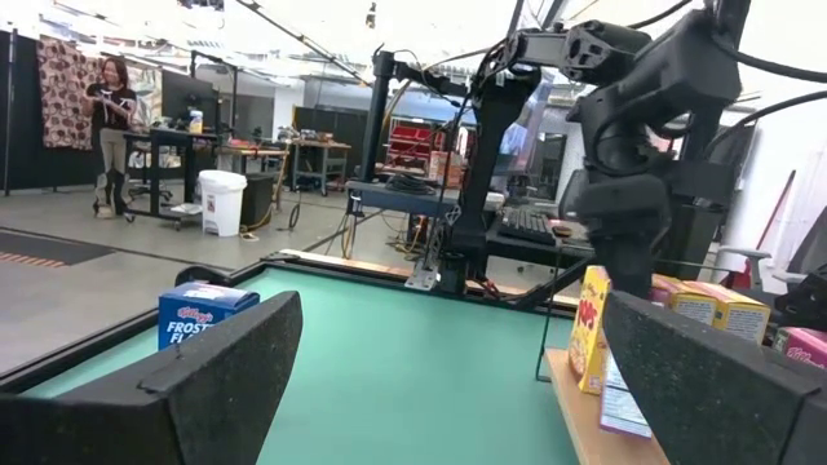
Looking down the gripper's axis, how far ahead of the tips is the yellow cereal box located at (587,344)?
11.4 in more.

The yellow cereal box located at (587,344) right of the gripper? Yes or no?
Yes.

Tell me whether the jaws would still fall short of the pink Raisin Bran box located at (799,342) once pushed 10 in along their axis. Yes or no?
No.

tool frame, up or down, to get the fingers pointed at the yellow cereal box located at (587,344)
In the end effector's frame, pointing straight at the yellow cereal box located at (587,344) requires the gripper to move down.

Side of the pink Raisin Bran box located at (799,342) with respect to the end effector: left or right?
Right, I think.

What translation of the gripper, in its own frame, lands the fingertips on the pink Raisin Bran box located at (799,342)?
You'd move 11.1 in to the right, 5.1 in down and 6.8 in forward.

